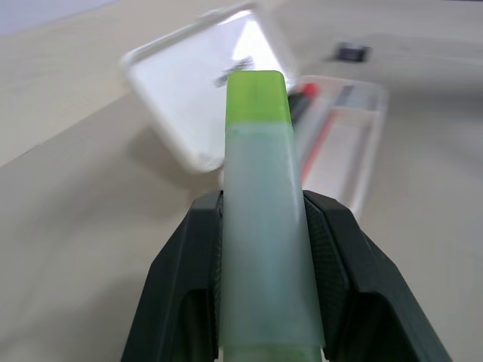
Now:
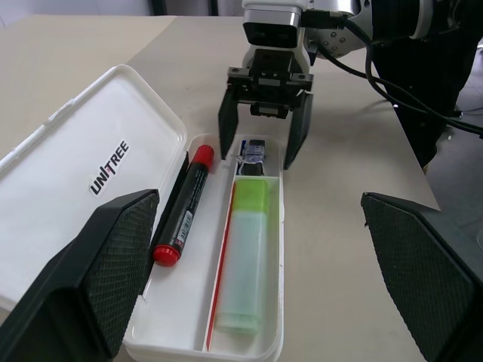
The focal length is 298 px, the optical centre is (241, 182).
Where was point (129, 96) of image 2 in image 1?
[260, 24]
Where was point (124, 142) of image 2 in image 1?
[250, 58]
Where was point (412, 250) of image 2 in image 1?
on the gripper
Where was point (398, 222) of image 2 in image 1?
on the gripper
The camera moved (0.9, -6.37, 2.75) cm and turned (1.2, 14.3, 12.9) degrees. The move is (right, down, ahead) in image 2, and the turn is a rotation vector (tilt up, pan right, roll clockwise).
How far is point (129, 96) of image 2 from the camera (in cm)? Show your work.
Match in image 1: (260, 24)
Lens distortion: small
Without the rotation = (260, 24) rotated by (-1.2, -14.3, -12.9) degrees = (150, 35)
Parallax in y = 35 − 96 = -61 px
Pixels from centre = 35 − 182 = -147 px
Depth = (focal length × move down − pixels from centre × move ahead) / parallax = (298 × (-6.37) − (-147) × 2.75) / (-61) = (-1898.26 − (-404.25)) / (-61) = -1494.01 / (-61) = 24.5 cm
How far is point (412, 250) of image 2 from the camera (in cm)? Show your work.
Match in image 1: it moves with the camera, so can't triangulate
Depth by eye ≈ 7.3 cm
